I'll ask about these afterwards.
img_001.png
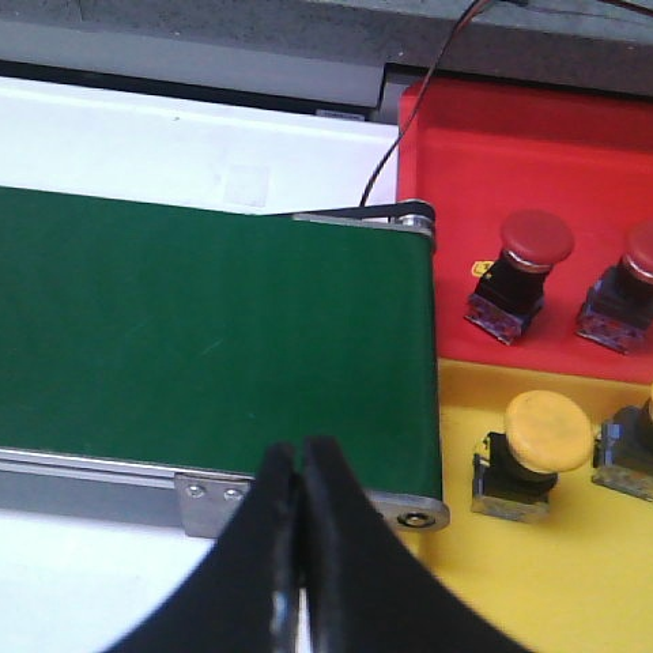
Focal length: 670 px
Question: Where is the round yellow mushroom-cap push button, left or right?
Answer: Right

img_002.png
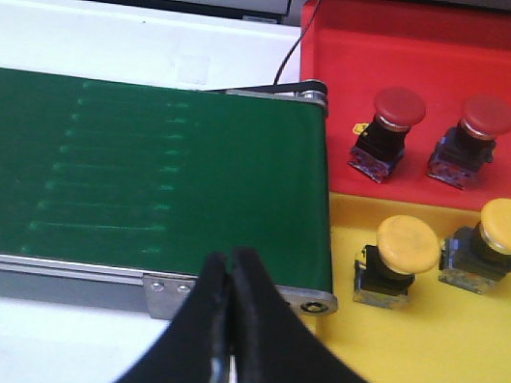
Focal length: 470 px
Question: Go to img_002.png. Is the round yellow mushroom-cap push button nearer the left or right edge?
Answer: Right

